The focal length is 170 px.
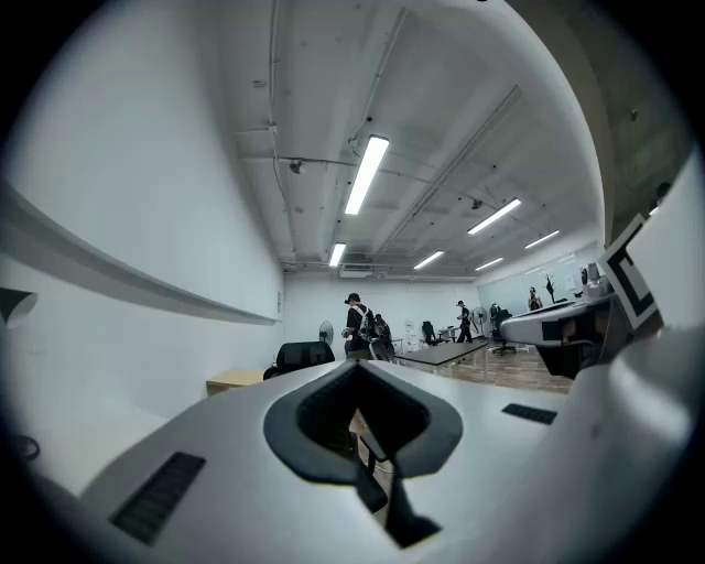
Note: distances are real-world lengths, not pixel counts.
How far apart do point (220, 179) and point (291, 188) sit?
126.6cm

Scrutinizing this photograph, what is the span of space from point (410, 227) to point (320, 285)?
3.11 meters

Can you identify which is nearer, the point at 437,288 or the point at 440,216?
the point at 440,216

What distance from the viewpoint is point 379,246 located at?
175.07 inches

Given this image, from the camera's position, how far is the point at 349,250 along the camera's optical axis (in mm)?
4726

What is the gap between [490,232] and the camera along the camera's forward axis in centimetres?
428.8

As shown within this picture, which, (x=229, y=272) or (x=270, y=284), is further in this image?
(x=270, y=284)

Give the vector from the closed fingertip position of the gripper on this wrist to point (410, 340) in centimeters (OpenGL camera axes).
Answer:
(190.2, -195.8, -499.8)

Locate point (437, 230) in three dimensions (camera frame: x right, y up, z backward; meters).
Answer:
(2.346, 1.345, -4.160)

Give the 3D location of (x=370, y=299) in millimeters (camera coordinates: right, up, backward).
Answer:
(600, -624, -5315)

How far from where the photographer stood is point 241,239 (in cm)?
185.1

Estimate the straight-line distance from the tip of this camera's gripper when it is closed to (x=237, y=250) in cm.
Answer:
218.5

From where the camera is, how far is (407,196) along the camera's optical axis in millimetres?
2772

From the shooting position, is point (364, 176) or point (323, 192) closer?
point (364, 176)

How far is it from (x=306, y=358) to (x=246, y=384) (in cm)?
83.0

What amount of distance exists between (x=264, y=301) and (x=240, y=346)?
42.45 inches

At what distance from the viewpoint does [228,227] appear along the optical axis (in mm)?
1490

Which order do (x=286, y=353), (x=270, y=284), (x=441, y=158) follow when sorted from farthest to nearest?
(x=270, y=284) → (x=441, y=158) → (x=286, y=353)

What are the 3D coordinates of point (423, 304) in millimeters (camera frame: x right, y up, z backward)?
(2556, -889, -5643)

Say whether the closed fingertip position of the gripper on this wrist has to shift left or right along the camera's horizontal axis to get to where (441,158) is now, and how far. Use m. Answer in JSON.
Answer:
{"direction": "right", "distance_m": 1.293}

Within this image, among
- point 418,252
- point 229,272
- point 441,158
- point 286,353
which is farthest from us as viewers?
point 418,252

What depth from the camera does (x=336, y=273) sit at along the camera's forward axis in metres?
5.32

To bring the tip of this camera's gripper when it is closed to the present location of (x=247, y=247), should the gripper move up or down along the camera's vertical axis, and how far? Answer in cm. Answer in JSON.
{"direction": "up", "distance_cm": 50.2}

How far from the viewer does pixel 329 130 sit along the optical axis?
1508mm

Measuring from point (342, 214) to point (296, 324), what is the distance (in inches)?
129.44

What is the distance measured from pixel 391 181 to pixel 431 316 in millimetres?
4832

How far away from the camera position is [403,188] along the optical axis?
8.527 ft
